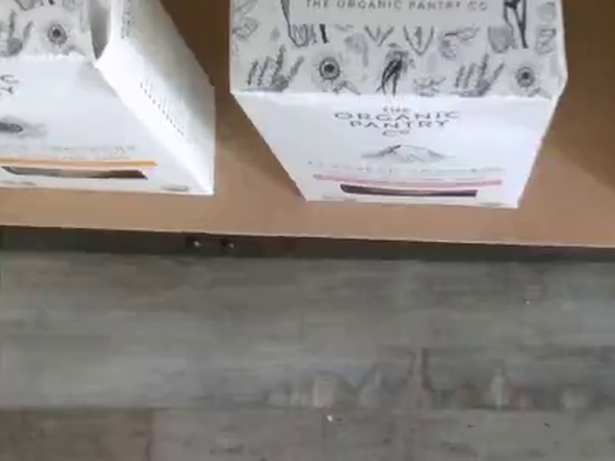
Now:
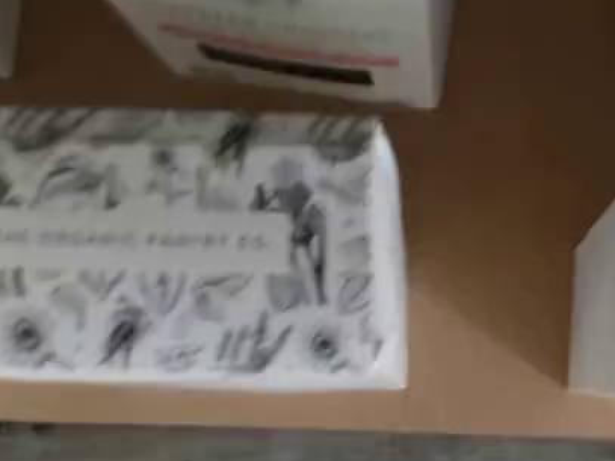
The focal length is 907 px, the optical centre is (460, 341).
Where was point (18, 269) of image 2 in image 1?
[323, 25]
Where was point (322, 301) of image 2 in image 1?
[524, 46]
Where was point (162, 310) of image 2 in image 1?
[419, 52]
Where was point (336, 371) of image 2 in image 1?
[532, 95]
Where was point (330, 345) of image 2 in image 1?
[529, 77]
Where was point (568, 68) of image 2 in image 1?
out of view
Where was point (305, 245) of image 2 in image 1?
[513, 8]
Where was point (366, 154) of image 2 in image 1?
out of view
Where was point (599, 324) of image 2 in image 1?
out of view
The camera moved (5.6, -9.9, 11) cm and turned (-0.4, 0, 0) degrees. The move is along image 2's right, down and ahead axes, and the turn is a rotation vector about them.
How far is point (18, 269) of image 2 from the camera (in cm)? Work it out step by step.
In image 1: (323, 25)
Lens distortion: small
Corrected for the turn = (323, 25) rotated by (0.4, 0, 0) degrees = (323, 18)
Disparity in x = 323 - 18 = 305 px
Pixels from centre = 323 - 460 = -137 px
Depth = (focal length * move right - pixels from centre * move ahead) / disparity = (907 * 5.6 - (-137) * 11) / 305 = (5079.2 - (-1507)) / 305 = 6586.2 / 305 = 21.6 cm
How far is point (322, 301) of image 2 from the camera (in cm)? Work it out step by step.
In image 1: (524, 46)
Lens distortion: small
Corrected for the turn = (524, 46) rotated by (0.4, 0, 0) degrees = (524, 39)
Disparity in y = 39 - 301 = -262 px
Pixels from centre = 39 - 341 = -302 px
Depth = (focal length * move down - pixels from centre * move ahead) / disparity = (907 * (-9.9) - (-302) * 11) / (-262) = (-8979.3 - (-3322)) / (-262) = -5657.3 / (-262) = 21.6 cm
